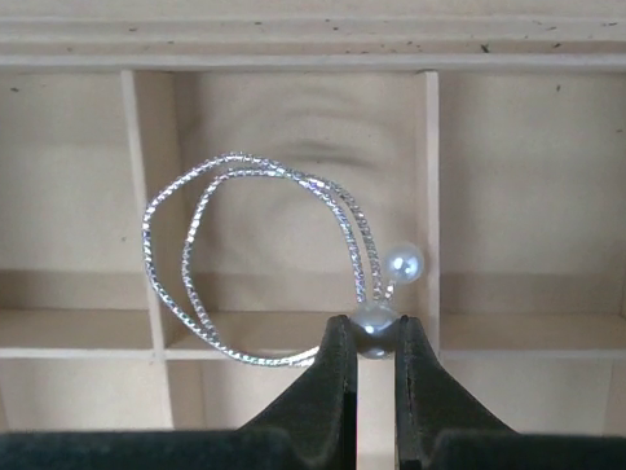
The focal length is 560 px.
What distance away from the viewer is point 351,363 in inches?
4.28

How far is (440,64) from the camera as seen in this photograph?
0.388 feet

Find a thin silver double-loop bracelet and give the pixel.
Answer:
(199, 250)

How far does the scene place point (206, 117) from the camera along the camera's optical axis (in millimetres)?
178

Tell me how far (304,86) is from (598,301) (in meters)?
0.122

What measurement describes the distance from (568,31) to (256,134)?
9.6cm

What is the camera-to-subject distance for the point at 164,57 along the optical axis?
0.122m

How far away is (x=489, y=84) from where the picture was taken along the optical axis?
6.70 inches

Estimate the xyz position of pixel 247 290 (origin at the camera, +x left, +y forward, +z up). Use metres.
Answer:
(0.021, 0.192, -0.019)

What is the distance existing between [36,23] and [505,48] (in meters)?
0.097

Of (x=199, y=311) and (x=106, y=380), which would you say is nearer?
(x=199, y=311)

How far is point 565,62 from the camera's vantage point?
0.375 ft

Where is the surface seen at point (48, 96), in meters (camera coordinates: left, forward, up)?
(0.079, 0.183, 0.041)

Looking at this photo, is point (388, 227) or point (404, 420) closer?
point (404, 420)

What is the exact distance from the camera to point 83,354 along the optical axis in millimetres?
168

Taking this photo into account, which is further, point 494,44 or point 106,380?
point 106,380

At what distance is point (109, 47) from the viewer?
0.126 meters

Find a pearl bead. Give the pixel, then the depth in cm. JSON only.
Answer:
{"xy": [374, 320], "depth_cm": 13.5}

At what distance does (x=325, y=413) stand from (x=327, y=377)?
0.017 metres
